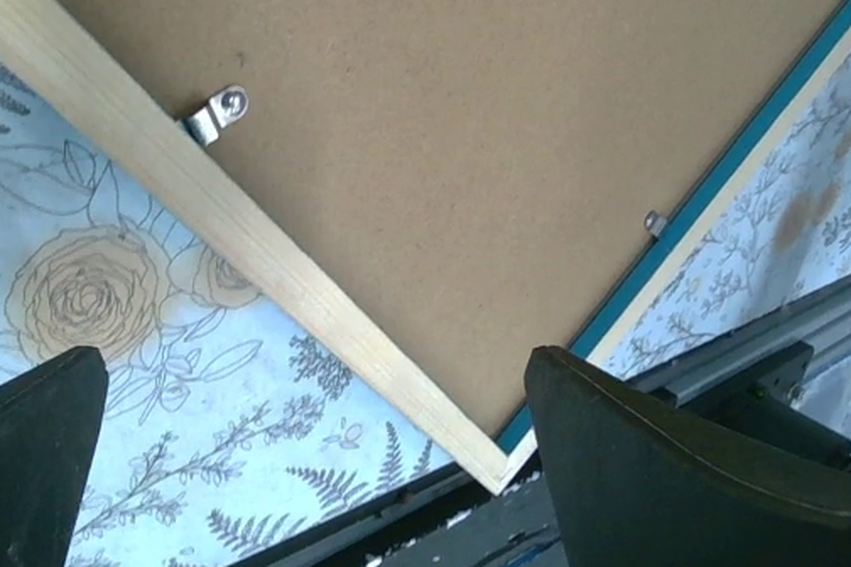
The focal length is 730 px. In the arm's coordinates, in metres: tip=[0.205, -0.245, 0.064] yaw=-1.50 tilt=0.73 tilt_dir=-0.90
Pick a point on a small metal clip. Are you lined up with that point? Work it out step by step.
Small metal clip: at (228, 103)
Going straight down, the gripper lands at: (196, 254)
Gap right in the picture ≈ 0.008 m
Gap up in the picture ≈ 0.041 m
Picture right, in the arm's axes = (cos(yaw), sin(yaw)) = (cos(-1.50), sin(-1.50)) = (0.071, -0.997)
Picture up, in the arm's axes = (-sin(yaw), cos(yaw)) = (0.997, 0.071)
Move = gap right × picture right + gap up × picture up = 0.008 × (0.071, -0.997) + 0.041 × (0.997, 0.071) = (0.041, -0.005) m
Target = tip + move = (0.205, -0.245) + (0.041, -0.005) = (0.246, -0.250) m
Distance to move = √(0.041² + (-0.005)²) = 0.041 m
Lined up (within 0.02 m)? 0.041 ≥ 0.02, so no
